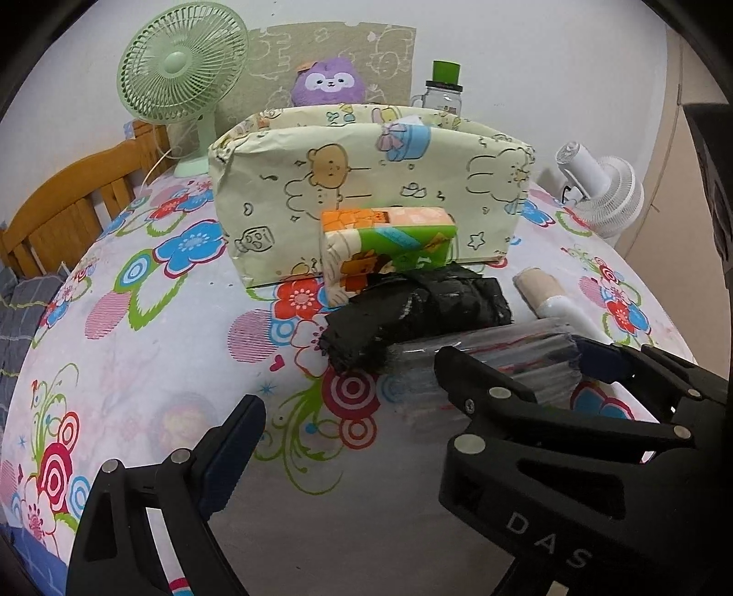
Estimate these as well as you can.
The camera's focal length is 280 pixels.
Operator: Say how far point x=344, y=460 is from the packet at x=527, y=348. (in cm) Number only.
Robot: 9.9
Operator: In this picture, how far from the camera is the packet at x=527, y=348 (cm)? Number only.
Robot: 12.0
Operator: Does the camera see point x=488, y=299 at a greater distance than point x=588, y=251? Yes or no?
Robot: no
Operator: I'd like the distance from the camera to point x=344, y=460. (in cm) Number only.
Robot: 11.0
